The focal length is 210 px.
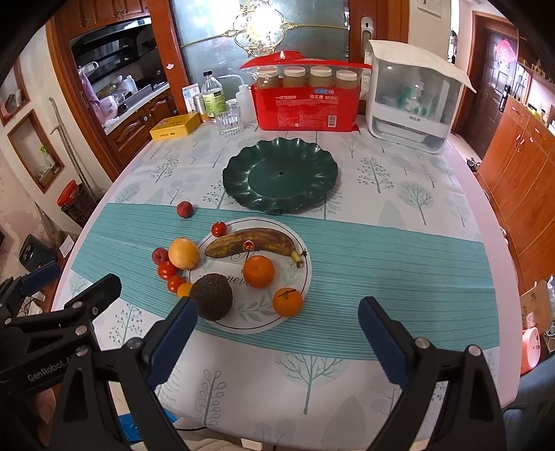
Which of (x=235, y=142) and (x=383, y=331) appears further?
(x=235, y=142)

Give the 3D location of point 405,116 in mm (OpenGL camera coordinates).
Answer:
(332, 318, -411)

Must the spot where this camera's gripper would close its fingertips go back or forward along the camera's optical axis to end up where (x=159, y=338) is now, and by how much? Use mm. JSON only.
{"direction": "back", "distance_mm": 55}

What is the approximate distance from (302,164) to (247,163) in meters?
0.125

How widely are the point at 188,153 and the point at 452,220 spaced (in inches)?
27.85

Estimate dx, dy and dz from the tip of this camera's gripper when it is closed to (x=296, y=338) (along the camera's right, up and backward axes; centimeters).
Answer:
(2.3, -9.9, -13.6)

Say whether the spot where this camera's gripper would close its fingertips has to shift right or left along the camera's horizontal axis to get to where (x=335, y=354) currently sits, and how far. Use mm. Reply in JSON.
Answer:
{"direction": "right", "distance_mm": 76}

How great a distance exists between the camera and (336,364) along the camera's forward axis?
23.9cm

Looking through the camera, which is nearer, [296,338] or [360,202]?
[296,338]

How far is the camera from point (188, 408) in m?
0.209

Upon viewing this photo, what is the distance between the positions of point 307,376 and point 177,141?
73.9 centimetres

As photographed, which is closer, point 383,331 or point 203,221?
point 383,331

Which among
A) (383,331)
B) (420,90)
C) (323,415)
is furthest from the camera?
(420,90)

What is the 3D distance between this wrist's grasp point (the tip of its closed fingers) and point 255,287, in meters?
0.173

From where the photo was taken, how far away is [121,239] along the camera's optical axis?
39.2cm

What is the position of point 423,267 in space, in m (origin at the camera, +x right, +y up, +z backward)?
(0.248, -0.050, -0.300)

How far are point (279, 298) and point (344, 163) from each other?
1.159 ft

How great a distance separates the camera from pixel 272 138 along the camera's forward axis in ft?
1.785

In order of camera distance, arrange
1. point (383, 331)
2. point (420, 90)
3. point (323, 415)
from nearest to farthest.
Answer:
point (383, 331)
point (323, 415)
point (420, 90)

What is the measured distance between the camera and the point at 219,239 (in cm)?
33.0

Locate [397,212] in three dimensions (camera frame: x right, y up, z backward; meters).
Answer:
(0.234, 0.051, -0.367)

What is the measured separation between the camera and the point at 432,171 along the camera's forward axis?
0.430m

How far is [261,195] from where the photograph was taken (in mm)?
412

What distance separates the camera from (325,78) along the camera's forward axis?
1.328ft

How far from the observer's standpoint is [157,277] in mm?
333

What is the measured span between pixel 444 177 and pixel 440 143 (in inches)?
4.60

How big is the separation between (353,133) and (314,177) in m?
0.259
